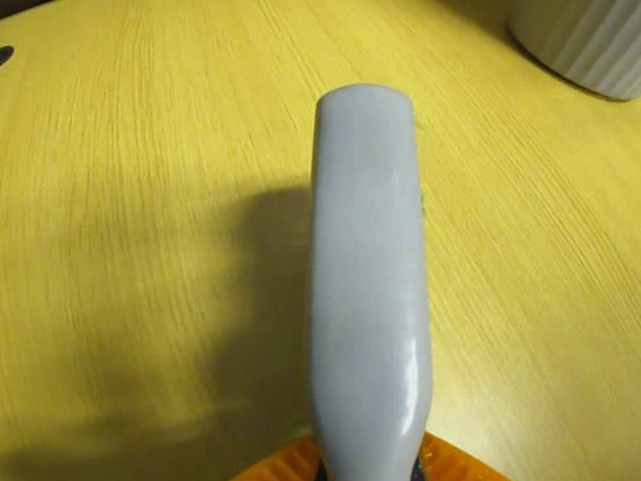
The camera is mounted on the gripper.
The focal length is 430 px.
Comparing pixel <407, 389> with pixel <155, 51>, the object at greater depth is pixel <155, 51>.
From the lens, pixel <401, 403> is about 9.1 cm away.
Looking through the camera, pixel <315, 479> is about 10.4 cm away.
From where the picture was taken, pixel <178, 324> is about 17.3 cm away.
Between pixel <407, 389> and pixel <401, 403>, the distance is 0.4 cm.
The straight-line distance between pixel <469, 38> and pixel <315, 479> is 34.7 cm.
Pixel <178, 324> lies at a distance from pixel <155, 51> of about 21.8 cm.
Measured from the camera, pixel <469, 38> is 29.0 cm away.
